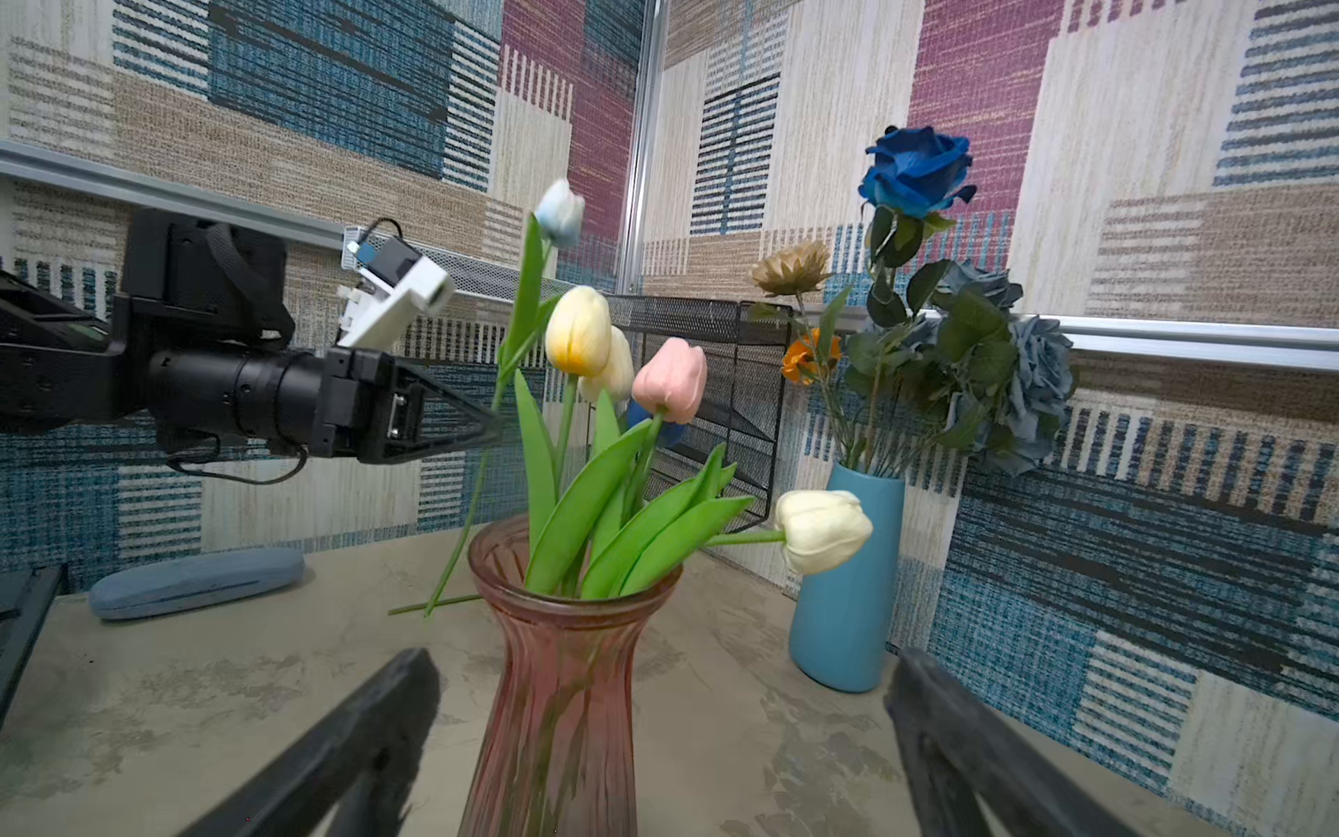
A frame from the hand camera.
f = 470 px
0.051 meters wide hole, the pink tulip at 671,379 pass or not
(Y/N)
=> Y
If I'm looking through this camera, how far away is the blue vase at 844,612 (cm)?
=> Around 48.3 centimeters.
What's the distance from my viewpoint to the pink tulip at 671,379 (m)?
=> About 0.237 meters from the camera.
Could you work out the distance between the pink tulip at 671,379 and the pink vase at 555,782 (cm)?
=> Approximately 17.8 centimeters.
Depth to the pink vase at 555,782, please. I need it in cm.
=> Approximately 20.5 centimeters.
